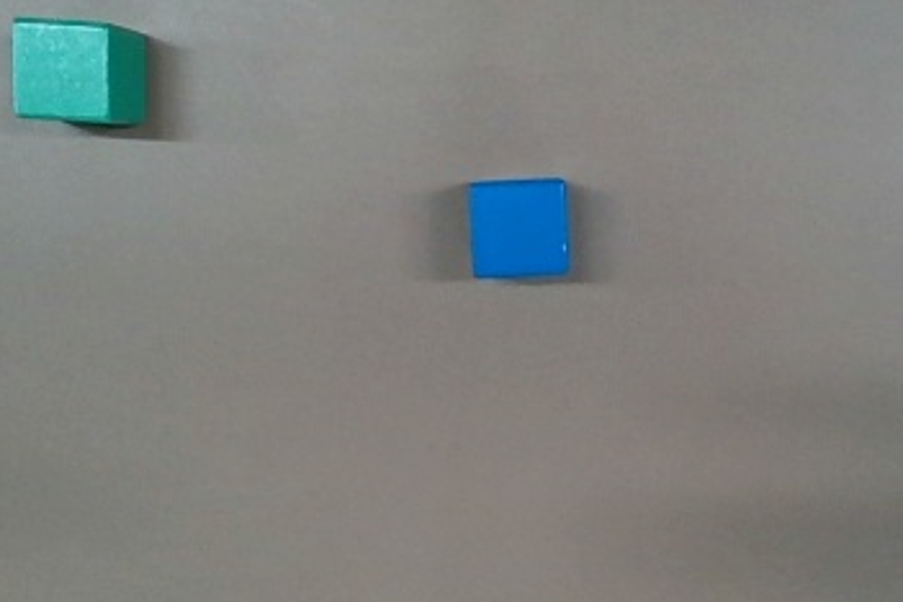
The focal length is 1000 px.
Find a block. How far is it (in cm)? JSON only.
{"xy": [78, 68], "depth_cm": 49.5}
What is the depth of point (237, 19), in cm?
54.3
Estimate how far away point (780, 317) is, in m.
0.573
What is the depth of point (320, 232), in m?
0.564
